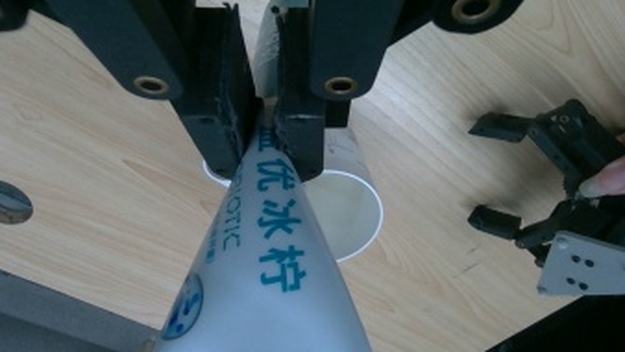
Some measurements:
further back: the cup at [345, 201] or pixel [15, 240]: pixel [15, 240]
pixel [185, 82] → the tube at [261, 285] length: 38 mm
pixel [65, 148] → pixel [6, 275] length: 1240 mm
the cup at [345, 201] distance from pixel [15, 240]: 311 mm
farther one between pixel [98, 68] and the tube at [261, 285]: pixel [98, 68]
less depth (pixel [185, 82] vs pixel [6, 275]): pixel [185, 82]
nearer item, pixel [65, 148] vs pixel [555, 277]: pixel [555, 277]
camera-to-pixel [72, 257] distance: 381 mm
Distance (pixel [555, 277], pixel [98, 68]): 340 mm
